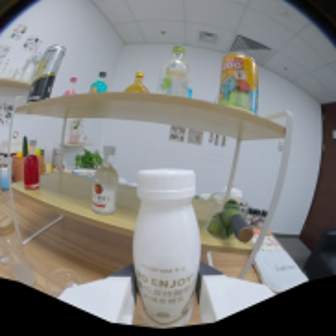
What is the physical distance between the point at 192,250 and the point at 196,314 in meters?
0.246

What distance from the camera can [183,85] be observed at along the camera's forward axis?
188mm

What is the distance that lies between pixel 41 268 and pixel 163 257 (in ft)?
1.094

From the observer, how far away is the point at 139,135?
204.2 centimetres

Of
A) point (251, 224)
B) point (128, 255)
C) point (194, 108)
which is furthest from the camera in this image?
point (251, 224)

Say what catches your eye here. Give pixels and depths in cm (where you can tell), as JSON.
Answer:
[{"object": "vent", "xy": [250, 43]}, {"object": "pale wooden shelf", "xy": [141, 108]}, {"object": "white ceiling", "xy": [196, 8]}, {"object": "dark brown door", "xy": [333, 174]}, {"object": "green plant", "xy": [89, 159], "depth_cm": 137.3}, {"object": "red bottle", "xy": [32, 170], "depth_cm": 22.8}]

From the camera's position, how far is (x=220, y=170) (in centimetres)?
200.0

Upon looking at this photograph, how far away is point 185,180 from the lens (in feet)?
0.272

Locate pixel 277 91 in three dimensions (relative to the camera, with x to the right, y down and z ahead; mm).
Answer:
(1652, -1209, 1778)

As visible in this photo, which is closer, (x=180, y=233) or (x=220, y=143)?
(x=180, y=233)

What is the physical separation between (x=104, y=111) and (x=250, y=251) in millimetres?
333

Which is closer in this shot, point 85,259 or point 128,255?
point 85,259

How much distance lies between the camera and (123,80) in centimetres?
196.4

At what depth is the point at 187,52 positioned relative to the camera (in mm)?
1839

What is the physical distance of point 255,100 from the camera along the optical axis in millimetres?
170

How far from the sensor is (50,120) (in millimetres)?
1064

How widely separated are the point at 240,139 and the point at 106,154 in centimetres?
28.4

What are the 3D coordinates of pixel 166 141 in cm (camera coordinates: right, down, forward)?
(-1.0, -33.9, 201.8)
